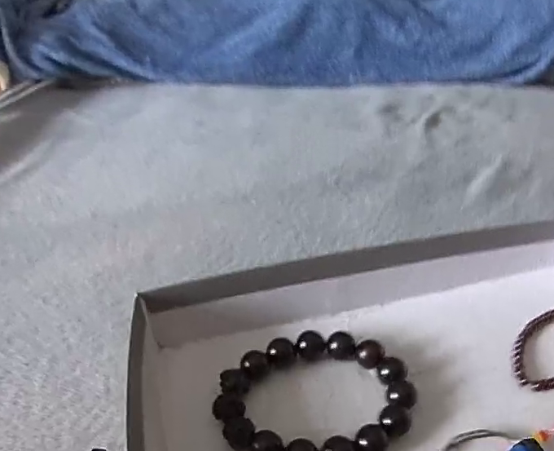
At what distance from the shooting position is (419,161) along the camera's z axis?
0.471m

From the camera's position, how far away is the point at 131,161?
0.505 metres

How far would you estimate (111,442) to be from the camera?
201 mm

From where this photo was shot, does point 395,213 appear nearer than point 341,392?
No

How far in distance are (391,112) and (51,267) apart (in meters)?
0.449

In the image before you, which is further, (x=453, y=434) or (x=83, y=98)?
(x=83, y=98)

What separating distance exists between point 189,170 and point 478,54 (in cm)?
64.3

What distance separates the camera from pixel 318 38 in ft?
2.767

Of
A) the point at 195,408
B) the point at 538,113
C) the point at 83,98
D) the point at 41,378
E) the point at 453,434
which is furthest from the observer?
the point at 83,98

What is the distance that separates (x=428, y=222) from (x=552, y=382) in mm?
181

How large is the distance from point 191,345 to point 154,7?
0.771 meters

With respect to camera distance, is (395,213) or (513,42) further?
(513,42)

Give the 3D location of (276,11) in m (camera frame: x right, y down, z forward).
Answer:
(-0.006, -0.385, 0.845)

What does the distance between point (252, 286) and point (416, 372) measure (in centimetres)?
9.2

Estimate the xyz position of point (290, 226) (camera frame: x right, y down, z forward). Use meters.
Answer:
(0.010, 0.001, 0.369)

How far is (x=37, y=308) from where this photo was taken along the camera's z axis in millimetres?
292

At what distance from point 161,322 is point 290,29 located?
716 millimetres

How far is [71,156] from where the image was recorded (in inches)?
20.92

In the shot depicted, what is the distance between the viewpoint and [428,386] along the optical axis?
0.722 ft

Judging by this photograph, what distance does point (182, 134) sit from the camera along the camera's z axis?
56.5 cm

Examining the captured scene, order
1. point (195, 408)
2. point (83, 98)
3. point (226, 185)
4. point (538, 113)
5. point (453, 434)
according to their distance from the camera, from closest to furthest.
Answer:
point (453, 434) → point (195, 408) → point (226, 185) → point (538, 113) → point (83, 98)

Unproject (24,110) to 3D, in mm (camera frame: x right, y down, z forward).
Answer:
(-374, -184, 673)

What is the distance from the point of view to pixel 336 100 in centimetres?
67.7
